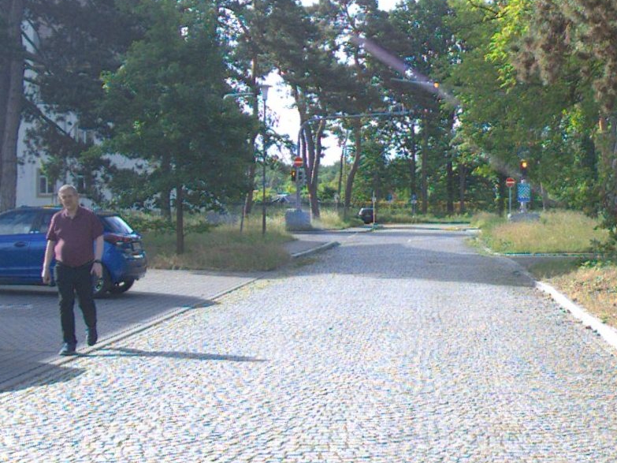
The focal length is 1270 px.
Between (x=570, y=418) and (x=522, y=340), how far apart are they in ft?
17.7

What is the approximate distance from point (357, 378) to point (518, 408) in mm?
1983

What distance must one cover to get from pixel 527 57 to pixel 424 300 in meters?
5.14

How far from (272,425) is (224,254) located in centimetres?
2700

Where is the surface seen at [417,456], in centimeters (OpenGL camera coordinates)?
(68, -133, -790)

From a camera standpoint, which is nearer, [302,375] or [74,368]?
[302,375]

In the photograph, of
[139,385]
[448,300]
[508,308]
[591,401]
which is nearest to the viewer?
[591,401]

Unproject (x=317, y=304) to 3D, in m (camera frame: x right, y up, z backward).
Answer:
(0.14, -1.08, -19.79)

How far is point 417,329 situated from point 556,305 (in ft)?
16.7

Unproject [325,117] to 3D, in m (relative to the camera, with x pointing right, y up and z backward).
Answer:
(1.08, 6.79, -79.49)

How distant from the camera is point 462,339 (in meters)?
14.6

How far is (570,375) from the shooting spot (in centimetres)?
1167

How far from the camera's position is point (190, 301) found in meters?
22.3

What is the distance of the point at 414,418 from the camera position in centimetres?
922

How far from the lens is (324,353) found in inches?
520

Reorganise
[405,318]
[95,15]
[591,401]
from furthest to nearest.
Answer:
[95,15], [405,318], [591,401]

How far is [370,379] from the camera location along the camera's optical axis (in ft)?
36.9

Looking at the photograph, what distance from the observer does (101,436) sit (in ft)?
29.3

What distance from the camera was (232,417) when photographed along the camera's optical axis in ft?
30.7

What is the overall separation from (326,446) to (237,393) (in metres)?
2.46

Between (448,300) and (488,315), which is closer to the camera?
(488,315)

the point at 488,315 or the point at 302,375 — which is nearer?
the point at 302,375

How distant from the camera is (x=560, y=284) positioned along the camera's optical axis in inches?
879
